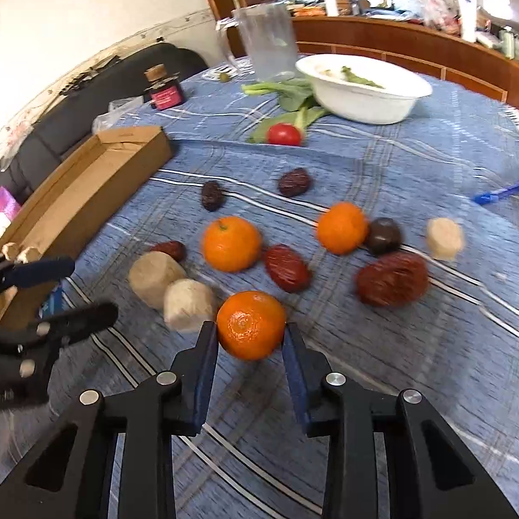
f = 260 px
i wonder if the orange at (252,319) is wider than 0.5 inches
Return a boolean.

True

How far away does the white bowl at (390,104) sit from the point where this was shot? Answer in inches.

Approximately 7.3 inches.

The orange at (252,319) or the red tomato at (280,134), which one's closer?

the orange

